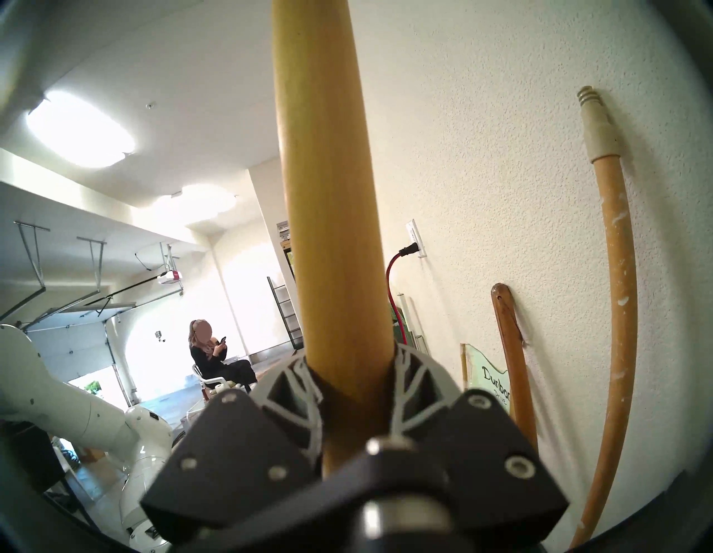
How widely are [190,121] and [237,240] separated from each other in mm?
3404

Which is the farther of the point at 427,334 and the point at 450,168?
the point at 427,334

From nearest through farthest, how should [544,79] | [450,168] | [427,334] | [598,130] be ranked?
[598,130], [544,79], [450,168], [427,334]

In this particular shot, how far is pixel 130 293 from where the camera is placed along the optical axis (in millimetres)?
5282

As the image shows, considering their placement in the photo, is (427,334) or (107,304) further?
(107,304)

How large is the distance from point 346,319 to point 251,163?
436.8 centimetres

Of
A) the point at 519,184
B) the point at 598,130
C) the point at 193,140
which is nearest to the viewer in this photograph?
the point at 598,130

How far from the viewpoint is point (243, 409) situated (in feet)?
0.239

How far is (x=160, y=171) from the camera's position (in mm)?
3206

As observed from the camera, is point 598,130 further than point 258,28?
No

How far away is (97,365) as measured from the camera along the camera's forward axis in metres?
4.746

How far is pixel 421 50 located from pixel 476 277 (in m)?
0.444

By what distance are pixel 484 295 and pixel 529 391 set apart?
0.199 m

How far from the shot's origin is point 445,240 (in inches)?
24.59

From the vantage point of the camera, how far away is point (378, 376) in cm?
9.5

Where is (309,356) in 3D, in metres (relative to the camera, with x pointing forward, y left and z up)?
(0.099, 0.016, -0.032)

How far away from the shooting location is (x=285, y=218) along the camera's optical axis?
152.24 inches

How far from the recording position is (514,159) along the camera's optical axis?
34.3 cm

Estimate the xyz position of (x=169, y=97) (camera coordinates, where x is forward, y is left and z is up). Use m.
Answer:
(2.190, 1.710, 1.611)

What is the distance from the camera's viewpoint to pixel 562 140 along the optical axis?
0.257m

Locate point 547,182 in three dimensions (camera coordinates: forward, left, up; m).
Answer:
(0.302, -0.238, 0.107)

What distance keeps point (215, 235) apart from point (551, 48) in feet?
21.303

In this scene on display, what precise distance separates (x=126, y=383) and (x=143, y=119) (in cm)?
568.5
